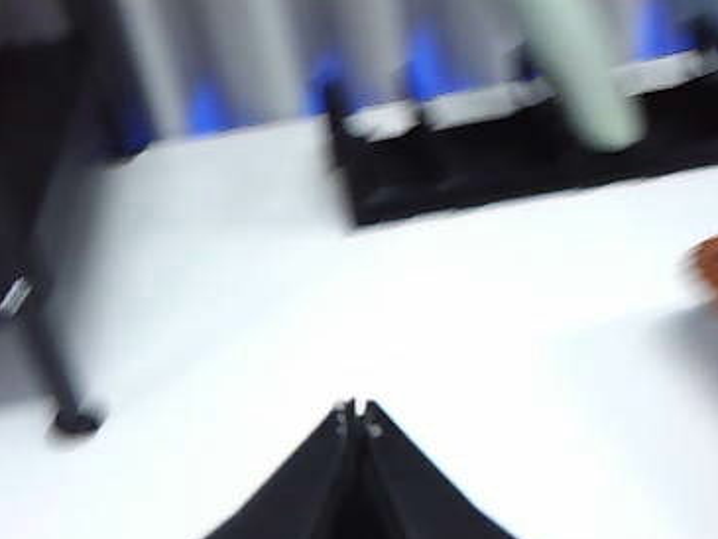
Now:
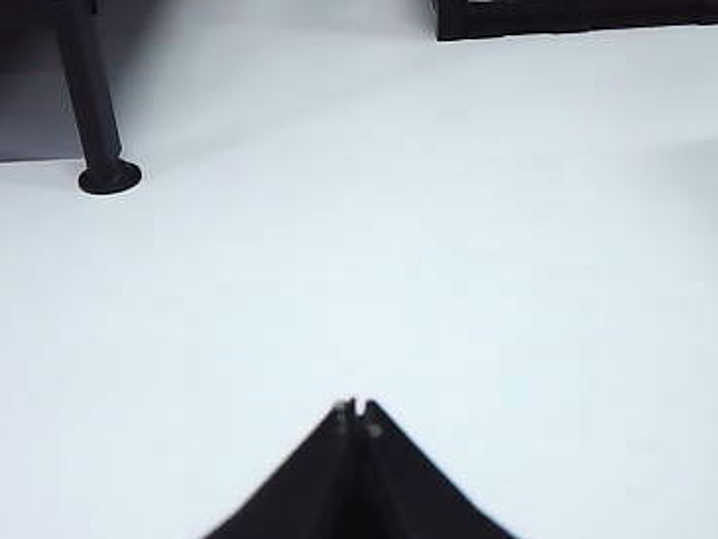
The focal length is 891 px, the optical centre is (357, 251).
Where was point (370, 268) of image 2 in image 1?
hidden
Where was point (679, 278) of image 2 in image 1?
[560, 478]
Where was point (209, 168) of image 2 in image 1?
[161, 399]
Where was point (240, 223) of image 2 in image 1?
[195, 459]
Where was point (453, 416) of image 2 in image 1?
out of view
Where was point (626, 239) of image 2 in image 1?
[517, 440]
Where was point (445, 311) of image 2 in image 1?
hidden
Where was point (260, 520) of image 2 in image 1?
on the gripper
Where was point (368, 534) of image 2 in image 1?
on the gripper
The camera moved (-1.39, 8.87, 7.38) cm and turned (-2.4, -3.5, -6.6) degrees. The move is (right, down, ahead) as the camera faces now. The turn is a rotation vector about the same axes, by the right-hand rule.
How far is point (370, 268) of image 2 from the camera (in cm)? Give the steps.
In image 1: hidden, so can't triangulate
Estimated depth ~ 34.9 cm
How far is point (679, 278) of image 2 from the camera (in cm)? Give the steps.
In image 1: (560, 478)
Lens distortion: small
With the camera's turn undone = (560, 478) rotated by (2.4, 3.5, 6.6) degrees = (590, 467)
Parallax in y = 467 - 278 = 189 px
Pixels from centre = 467 - 251 = 216 px
Depth = (focal length * move down - pixels from centre * move ahead) / parallax = (891 * 8.87 - 216 * 7.38) / 189 = (7903.17 - 1594.08) / 189 = 6309.09 / 189 = 33.4 cm
